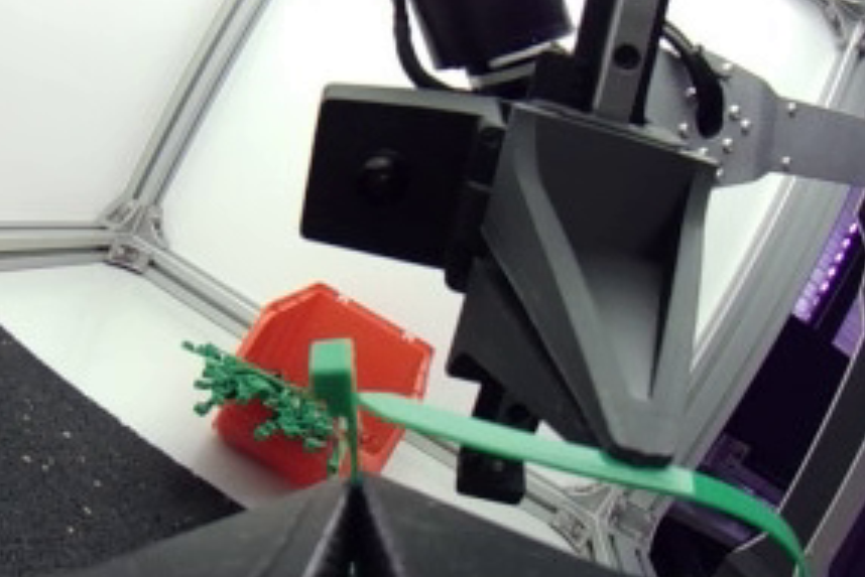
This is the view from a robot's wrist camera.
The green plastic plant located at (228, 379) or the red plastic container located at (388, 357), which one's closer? green plastic plant
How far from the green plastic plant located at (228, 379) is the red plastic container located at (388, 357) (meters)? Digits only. 0.29
